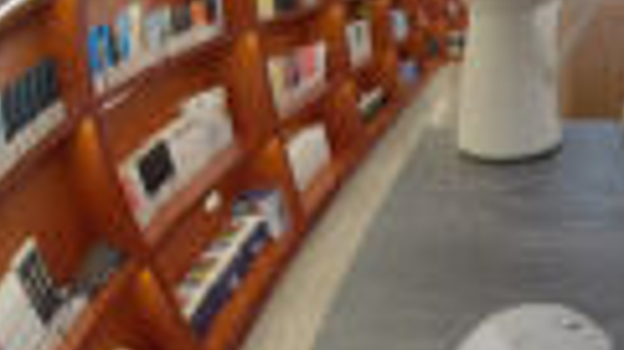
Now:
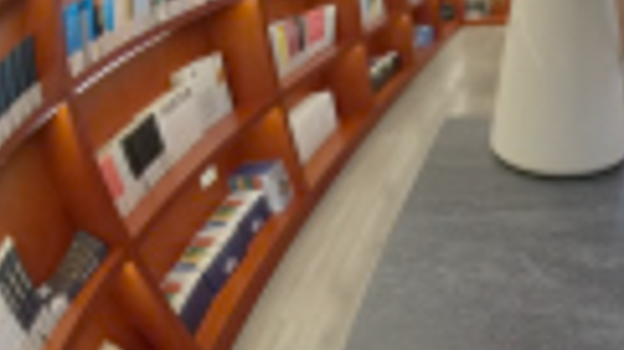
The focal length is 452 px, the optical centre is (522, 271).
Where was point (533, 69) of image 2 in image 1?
[483, 84]
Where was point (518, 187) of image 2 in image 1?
[475, 169]
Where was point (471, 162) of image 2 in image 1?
[438, 156]
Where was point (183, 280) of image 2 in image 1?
[190, 294]
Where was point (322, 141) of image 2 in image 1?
[316, 171]
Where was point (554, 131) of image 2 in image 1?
[499, 127]
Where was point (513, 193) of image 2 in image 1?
[471, 172]
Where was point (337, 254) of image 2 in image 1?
[333, 273]
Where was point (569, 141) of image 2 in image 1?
[511, 134]
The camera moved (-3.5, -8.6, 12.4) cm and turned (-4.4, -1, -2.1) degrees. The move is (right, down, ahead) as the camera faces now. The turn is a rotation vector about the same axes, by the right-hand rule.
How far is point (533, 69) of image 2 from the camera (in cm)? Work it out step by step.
Same point in image 1: (483, 84)
Lens distortion: too large to triangulate
Depth ≈ 32.6 cm
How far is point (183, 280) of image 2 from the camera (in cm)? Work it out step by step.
Same point in image 1: (190, 294)
Lens distortion: too large to triangulate
Depth ≈ 111.8 cm
